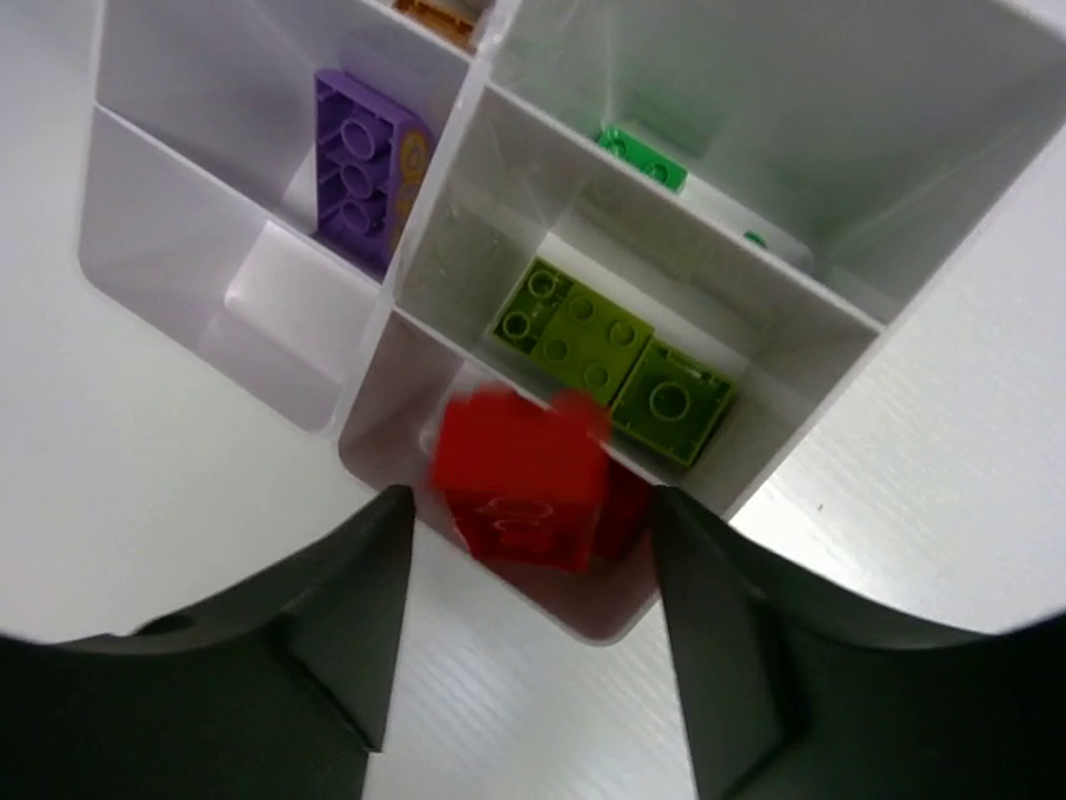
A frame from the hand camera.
1. Suppose a hand passes sideways just in front of the lens, blocking the lime brick seen at <672, 400> earlier than the purple block seen at <372, 145>. From which side, right or left, did it enter?
right
2. To set a block down between the lime brick seen at <672, 400> and the purple block seen at <372, 145> in the image, which side of the purple block seen at <372, 145> should it go on, right or left?
right
